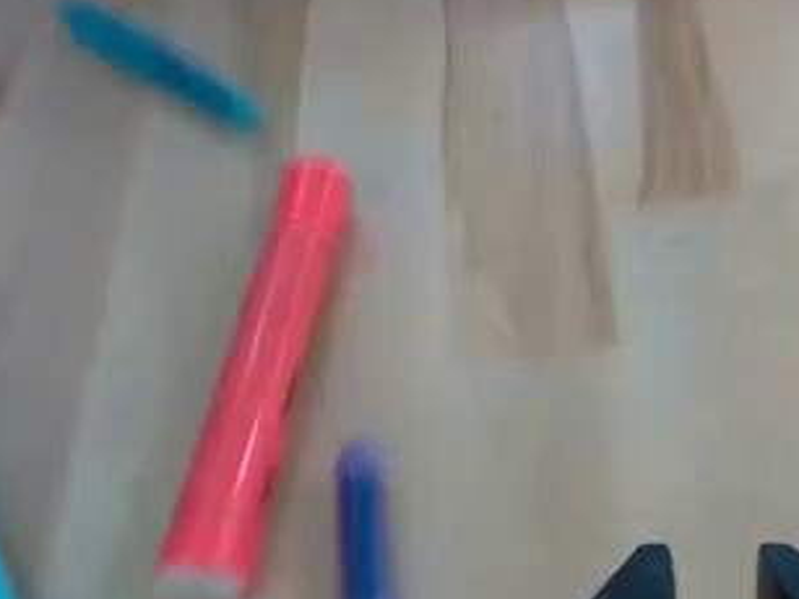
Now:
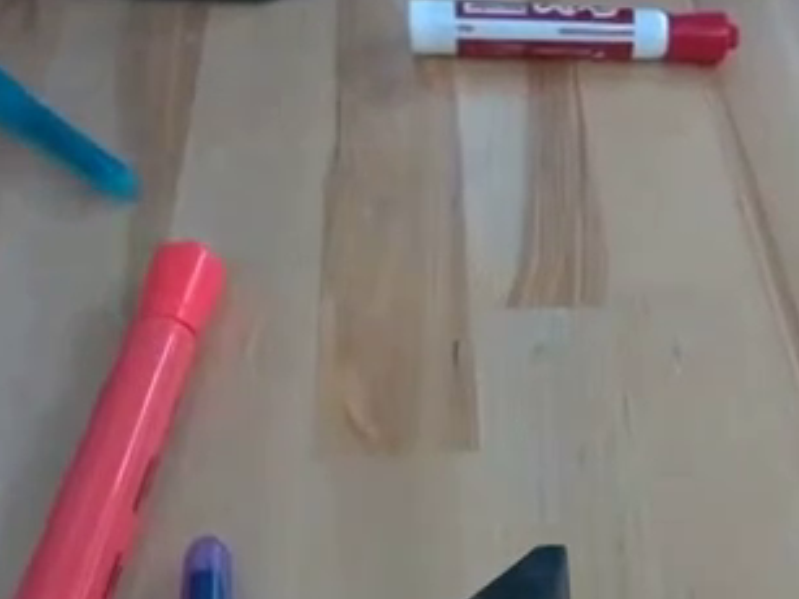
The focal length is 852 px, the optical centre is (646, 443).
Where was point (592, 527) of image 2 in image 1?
[750, 417]
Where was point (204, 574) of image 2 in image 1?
[356, 481]
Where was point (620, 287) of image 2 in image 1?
[754, 176]
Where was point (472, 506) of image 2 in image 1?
[621, 400]
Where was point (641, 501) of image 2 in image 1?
out of view
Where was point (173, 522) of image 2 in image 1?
[323, 425]
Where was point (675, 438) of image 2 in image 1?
out of view
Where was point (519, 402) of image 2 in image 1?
[659, 295]
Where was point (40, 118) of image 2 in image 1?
[167, 60]
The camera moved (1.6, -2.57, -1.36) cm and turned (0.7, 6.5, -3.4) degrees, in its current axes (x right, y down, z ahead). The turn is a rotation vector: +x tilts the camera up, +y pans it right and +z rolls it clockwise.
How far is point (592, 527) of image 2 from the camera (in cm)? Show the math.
In image 1: (750, 417)
Lens distortion: small
With the camera's turn undone = (750, 417) rotated by (-0.7, -6.5, 3.4) degrees = (654, 431)
Parallax in y = 431 − 527 = -96 px
Pixels from centre = 431 − 443 = -12 px
Depth = (focal length × move down − pixels from centre × move ahead) / parallax = (852 × (-2.57) − (-12) × (-1.36)) / (-96) = (-2189.64 − 16.32) / (-96) = -2205.96 / (-96) = 23.0 cm
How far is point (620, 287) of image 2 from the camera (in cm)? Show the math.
In image 1: (754, 176)
Lens distortion: small
With the camera's turn undone = (754, 176) rotated by (-0.7, -6.5, 3.4) degrees = (672, 194)
Parallax in y = 194 − 287 = -93 px
Pixels from centre = 194 − 443 = -249 px
Depth = (focal length × move down − pixels from centre × move ahead) / parallax = (852 × (-2.57) − (-249) × (-1.36)) / (-93) = (-2189.64 − 338.64) / (-93) = -2528.28 / (-93) = 27.2 cm
